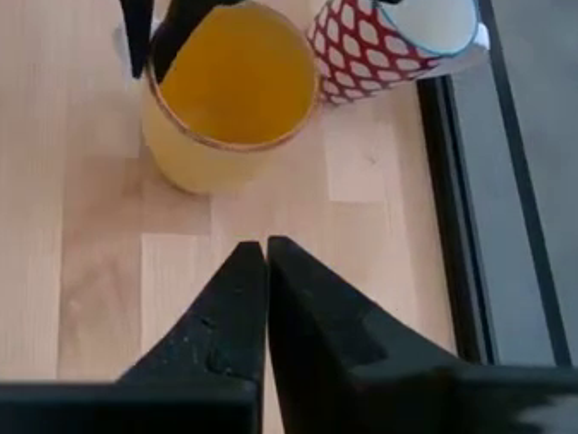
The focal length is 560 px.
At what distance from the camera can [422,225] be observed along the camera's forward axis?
44.9 cm

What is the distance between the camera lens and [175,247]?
13.36 inches

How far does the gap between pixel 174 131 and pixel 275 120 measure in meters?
0.07

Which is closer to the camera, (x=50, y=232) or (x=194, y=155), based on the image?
(x=194, y=155)

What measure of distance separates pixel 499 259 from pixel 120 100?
155.9 cm

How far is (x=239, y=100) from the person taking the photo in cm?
32.8

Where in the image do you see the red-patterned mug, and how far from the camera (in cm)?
[393, 35], 33.5 cm

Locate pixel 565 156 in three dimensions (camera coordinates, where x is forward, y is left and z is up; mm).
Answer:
(1998, -899, 204)

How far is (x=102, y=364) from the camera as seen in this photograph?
0.989 feet

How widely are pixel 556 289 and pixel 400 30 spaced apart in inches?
65.83

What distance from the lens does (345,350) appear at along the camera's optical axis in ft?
0.22

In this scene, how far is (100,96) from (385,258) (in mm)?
230

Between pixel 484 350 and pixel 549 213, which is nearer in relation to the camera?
pixel 484 350

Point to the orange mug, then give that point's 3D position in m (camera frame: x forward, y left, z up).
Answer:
(230, 96), at (0.330, 0.035, 0.072)

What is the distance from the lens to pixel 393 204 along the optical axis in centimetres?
43.9

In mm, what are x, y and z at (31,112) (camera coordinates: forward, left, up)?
(309, 151, 61)

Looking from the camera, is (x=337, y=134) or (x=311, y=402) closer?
(x=311, y=402)

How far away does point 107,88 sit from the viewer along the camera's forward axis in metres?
0.34

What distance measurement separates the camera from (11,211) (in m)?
0.29
